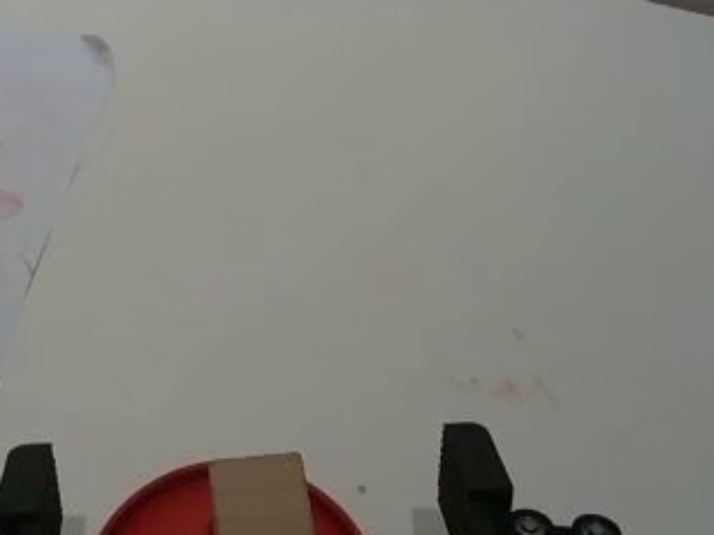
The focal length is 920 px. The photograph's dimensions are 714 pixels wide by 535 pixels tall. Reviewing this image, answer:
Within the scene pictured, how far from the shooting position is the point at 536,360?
25.2 centimetres

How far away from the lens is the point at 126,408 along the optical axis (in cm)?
22.4

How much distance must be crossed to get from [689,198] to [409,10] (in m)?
0.110

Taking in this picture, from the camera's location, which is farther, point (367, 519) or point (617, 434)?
point (617, 434)

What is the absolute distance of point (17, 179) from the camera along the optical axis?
0.840 ft

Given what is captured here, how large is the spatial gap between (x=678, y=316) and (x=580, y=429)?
0.049 m

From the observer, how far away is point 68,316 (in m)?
0.235

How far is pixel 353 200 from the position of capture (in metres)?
0.272

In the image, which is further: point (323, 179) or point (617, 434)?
point (323, 179)

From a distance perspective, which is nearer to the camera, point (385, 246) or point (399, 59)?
point (385, 246)

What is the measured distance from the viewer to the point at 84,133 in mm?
269

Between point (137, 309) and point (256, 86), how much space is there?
0.089 meters

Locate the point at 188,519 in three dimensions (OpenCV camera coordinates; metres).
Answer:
(-0.036, 0.053, 0.193)

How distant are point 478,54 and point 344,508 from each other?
164 millimetres

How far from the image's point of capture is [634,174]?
0.962ft

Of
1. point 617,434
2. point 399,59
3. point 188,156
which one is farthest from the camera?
point 399,59

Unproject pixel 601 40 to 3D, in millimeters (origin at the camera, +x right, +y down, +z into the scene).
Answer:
(82, -78, 322)

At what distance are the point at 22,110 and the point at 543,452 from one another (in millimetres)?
179

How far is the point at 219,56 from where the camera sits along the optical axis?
29.4 cm

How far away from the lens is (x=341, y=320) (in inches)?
9.81

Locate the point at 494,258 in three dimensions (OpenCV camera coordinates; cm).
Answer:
(3.8, -0.3, 26.9)

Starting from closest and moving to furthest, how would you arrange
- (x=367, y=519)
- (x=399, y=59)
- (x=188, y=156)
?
(x=367, y=519) → (x=188, y=156) → (x=399, y=59)

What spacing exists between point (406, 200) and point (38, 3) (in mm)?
141
